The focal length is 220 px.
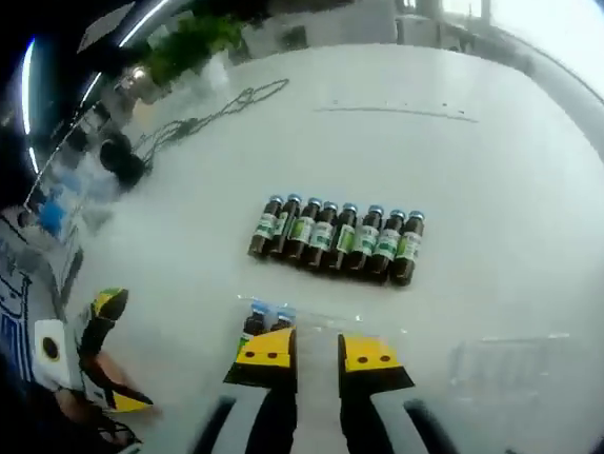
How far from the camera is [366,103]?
33.1 cm

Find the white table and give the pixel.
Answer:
(523, 177)

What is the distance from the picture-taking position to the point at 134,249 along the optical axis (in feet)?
0.96

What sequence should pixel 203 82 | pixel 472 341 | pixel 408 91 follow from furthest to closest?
pixel 203 82 > pixel 408 91 > pixel 472 341

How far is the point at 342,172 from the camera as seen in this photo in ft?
0.83

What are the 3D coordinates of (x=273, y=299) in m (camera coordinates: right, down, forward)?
(-0.027, 0.065, 0.192)

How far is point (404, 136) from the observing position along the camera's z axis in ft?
0.87

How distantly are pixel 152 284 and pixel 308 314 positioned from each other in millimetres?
217

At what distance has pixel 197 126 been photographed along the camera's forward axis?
461 millimetres

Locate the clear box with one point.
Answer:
(323, 319)

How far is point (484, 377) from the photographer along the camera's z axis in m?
0.10

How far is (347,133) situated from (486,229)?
0.22m

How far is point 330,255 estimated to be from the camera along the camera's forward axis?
18.3 centimetres

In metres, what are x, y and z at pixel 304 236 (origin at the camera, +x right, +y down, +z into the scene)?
(0.002, 0.008, 0.198)

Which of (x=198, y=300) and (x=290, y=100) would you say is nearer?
(x=198, y=300)

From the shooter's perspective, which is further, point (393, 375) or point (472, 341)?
point (472, 341)

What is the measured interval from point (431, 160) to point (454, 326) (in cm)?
19.2

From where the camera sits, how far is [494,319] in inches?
4.81

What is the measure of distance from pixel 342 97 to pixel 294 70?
0.29 meters
